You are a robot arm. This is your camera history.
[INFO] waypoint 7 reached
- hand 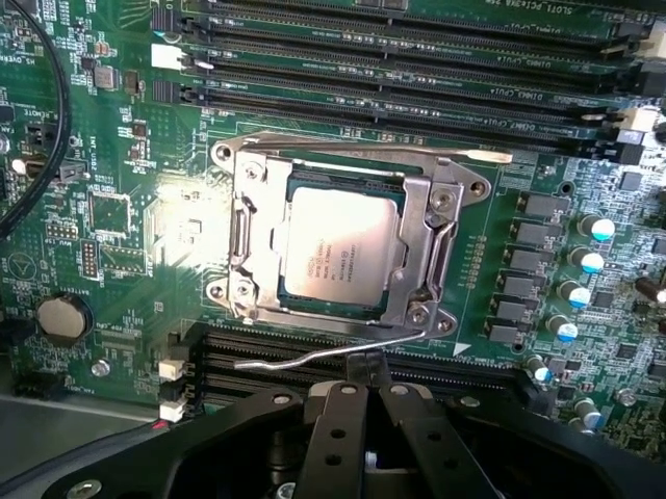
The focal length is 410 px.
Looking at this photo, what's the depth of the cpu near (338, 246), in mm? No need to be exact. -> The cpu near (338, 246) lies at roughly 150 millimeters from the camera.
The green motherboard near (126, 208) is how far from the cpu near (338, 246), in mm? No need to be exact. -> In the real scene, the cpu near (338, 246) and the green motherboard near (126, 208) are separated by 85 millimeters, point to point.
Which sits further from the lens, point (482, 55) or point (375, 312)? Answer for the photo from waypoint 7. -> Out of point (375, 312) and point (482, 55), the one further from the camera is point (375, 312).
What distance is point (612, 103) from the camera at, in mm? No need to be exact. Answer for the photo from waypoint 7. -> The distance between the lens and point (612, 103) is 135 millimeters.
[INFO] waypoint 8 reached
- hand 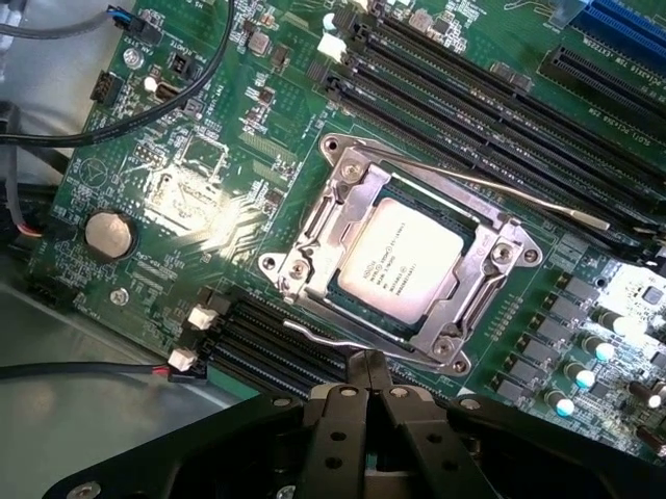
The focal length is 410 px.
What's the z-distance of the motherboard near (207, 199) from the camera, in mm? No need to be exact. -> The photo places the motherboard near (207, 199) at a depth of 173 millimeters.
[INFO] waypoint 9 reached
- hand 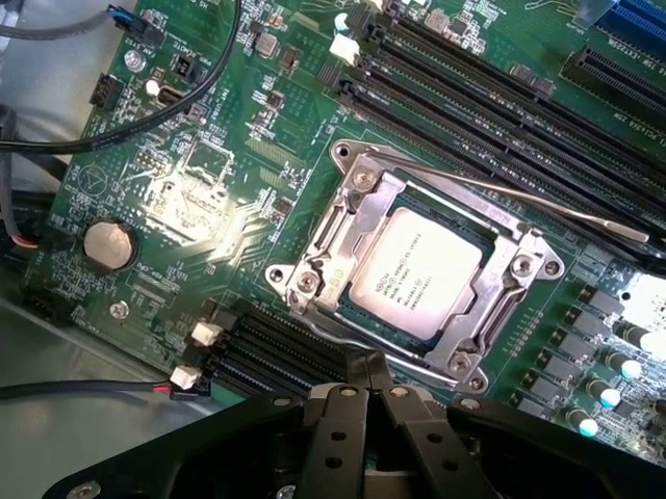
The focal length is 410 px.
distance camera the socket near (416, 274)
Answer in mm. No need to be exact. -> The scene depth at the socket near (416, 274) is 156 millimeters.
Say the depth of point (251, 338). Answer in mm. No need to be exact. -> The distance from the camera to point (251, 338) is 168 millimeters.
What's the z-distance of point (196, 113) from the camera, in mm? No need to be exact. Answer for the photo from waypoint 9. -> Relative to the camera, point (196, 113) sits at a depth of 152 millimeters.
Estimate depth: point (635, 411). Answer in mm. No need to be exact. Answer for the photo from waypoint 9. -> The distance between the lens and point (635, 411) is 168 millimeters.
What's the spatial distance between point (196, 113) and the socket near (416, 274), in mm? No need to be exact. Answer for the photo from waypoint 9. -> The actual distance between point (196, 113) and the socket near (416, 274) is close to 103 millimeters.
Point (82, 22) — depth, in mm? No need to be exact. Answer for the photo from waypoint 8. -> Measured from the camera, point (82, 22) is 178 millimeters away.
